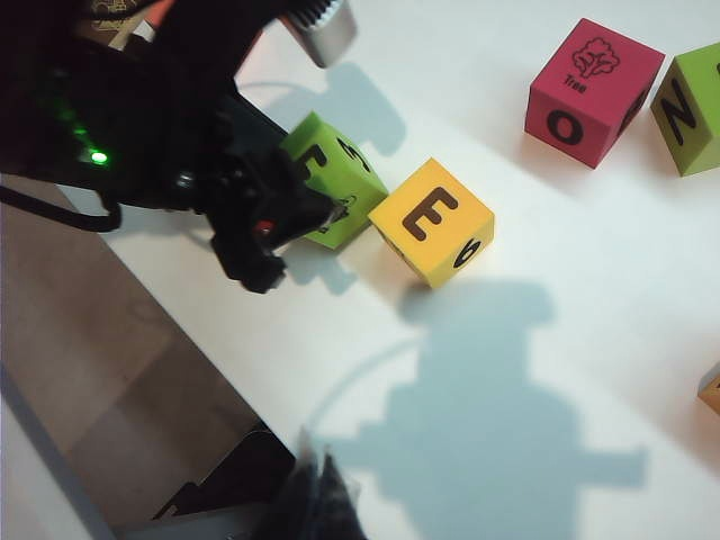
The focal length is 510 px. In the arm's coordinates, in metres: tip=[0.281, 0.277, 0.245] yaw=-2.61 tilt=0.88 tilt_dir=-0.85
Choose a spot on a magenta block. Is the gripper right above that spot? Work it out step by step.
Magenta block: at (591, 89)
Spot straight below the gripper: (436, 443)
Gap right in the image ~ 0.092 m
Gap up in the image ~ 0.185 m
Image right, in the arm's axes = (cos(yaw), sin(yaw)) = (cos(-2.61), sin(-2.61)) = (-0.862, -0.507)
Image up, in the arm's axes = (-sin(yaw), cos(yaw)) = (0.507, -0.862)
Move = gap right * image right + gap up * image up = 0.092 * (-0.862, -0.507) + 0.185 * (0.507, -0.862) = (0.014, -0.206) m
New position = tip + move = (0.281, 0.277) + (0.014, -0.206) = (0.295, 0.071) m
Length of the move = sqrt(0.014**2 + (-0.206)**2) = 0.206 m
Lined up (within 0.02 m)? 0.206 >= 0.02, so no
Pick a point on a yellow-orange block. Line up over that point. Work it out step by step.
Yellow-orange block: at (431, 219)
Spot straight below the gripper: (436, 443)
Gap right in the image ~ 0.005 m
Gap up in the image ~ 0.118 m
Image right, in the arm's axes = (cos(yaw), sin(yaw)) = (cos(-2.61), sin(-2.61)) = (-0.862, -0.507)
Image up, in the arm's axes = (-sin(yaw), cos(yaw)) = (0.507, -0.862)
Move = gap right * image right + gap up * image up = 0.005 * (-0.862, -0.507) + 0.118 * (0.507, -0.862) = (0.056, -0.104) m
New position = tip + move = (0.281, 0.277) + (0.056, -0.104) = (0.337, 0.173) m
Length of the move = sqrt(0.056**2 + (-0.104)**2) = 0.118 m
Already lined up (within 0.02 m)? 0.118 >= 0.02, so no
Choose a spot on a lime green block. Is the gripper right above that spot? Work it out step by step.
Lime green block: at (341, 173)
Spot straight below the gripper: (436, 443)
Gap right in the image ~ -0.042 m
Gap up in the image ~ 0.141 m
Image right, in the arm's axes = (cos(yaw), sin(yaw)) = (cos(-2.61), sin(-2.61)) = (-0.862, -0.507)
Image up, in the arm's axes = (-sin(yaw), cos(yaw)) = (0.507, -0.862)
Move = gap right * image right + gap up * image up = -0.042 * (-0.862, -0.507) + 0.141 * (0.507, -0.862) = (0.108, -0.100) m
New position = tip + move = (0.281, 0.277) + (0.108, -0.100) = (0.389, 0.177) m
Length of the move = sqrt(0.108**2 + (-0.100)**2) = 0.147 m
Lined up (within 0.02 m)? 0.147 >= 0.02, so no
